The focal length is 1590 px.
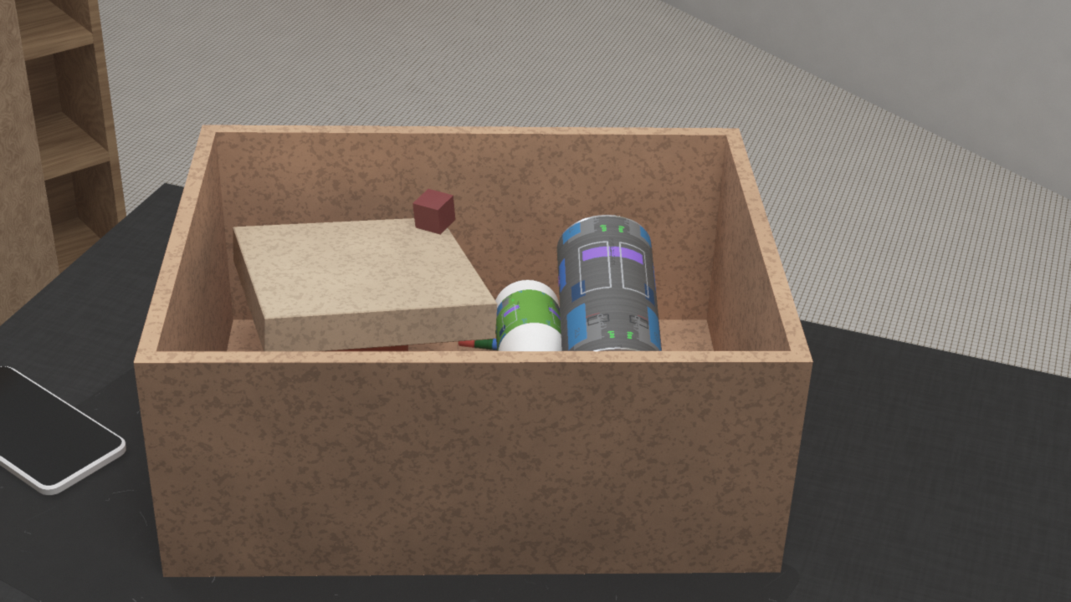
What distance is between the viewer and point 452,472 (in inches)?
38.66

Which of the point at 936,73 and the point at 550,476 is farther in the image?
the point at 936,73

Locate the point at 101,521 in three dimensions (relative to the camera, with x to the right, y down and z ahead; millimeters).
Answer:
(-290, 148, 1063)

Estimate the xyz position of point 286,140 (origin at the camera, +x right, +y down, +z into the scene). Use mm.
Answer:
(-184, -119, 1173)

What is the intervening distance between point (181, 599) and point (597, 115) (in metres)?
2.709

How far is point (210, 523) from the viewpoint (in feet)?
3.271

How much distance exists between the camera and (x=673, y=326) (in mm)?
1269

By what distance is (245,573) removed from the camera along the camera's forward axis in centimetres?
102.2

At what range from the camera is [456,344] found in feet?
4.068

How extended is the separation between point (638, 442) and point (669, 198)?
293mm

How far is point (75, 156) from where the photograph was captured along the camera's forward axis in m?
2.240

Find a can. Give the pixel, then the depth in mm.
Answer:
[607, 287], 1045 mm

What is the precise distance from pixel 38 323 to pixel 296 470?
0.381 m

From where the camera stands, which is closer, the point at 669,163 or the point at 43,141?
the point at 669,163

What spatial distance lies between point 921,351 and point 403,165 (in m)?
0.433

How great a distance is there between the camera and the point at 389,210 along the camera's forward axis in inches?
47.62

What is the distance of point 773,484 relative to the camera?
0.998m

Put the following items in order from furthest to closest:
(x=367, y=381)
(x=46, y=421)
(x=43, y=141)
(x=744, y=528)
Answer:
(x=43, y=141) → (x=46, y=421) → (x=744, y=528) → (x=367, y=381)
